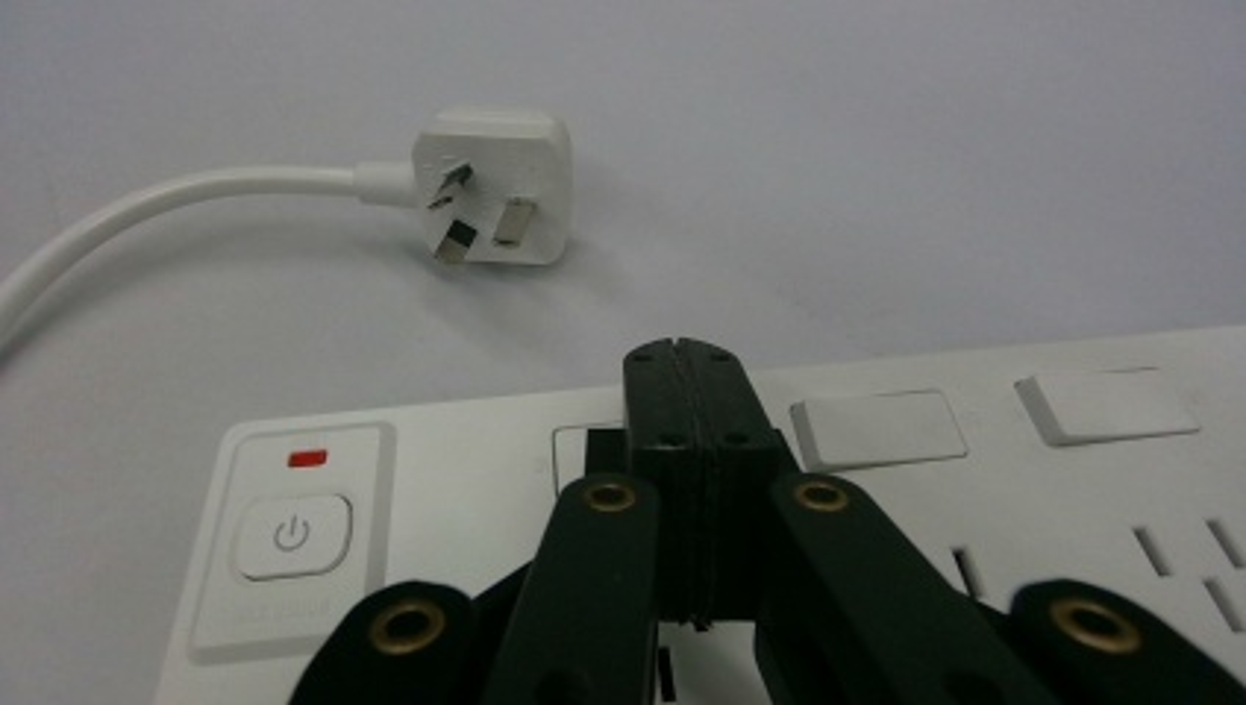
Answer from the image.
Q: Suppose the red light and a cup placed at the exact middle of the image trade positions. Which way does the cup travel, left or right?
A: left
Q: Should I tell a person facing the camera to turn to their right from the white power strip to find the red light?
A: yes
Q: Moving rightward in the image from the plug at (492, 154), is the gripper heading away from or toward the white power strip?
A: toward
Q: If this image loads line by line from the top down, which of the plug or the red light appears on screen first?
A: the plug
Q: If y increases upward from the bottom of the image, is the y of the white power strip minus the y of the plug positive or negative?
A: negative
